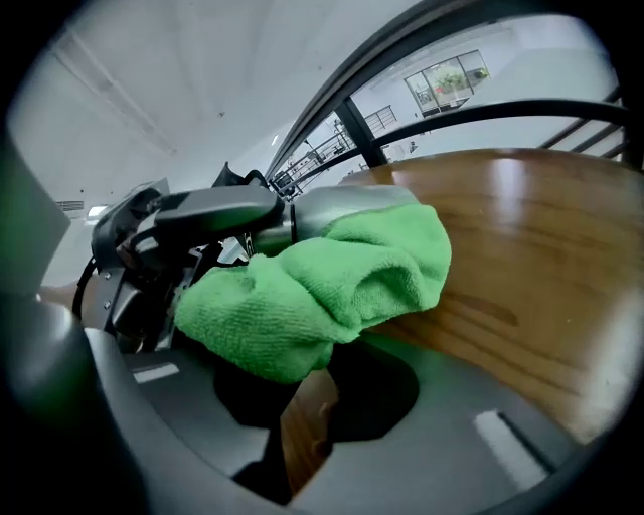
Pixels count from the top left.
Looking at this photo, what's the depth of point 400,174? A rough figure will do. Somewhere near 10 inches.
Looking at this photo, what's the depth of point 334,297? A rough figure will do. Somewhere near 3 inches.
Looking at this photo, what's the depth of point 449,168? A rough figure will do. Somewhere near 7 inches.
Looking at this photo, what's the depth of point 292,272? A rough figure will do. Somewhere near 3 inches.
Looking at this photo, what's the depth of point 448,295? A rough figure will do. Somewhere near 4 inches.
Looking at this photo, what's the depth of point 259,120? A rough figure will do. Somewhere near 120 inches.
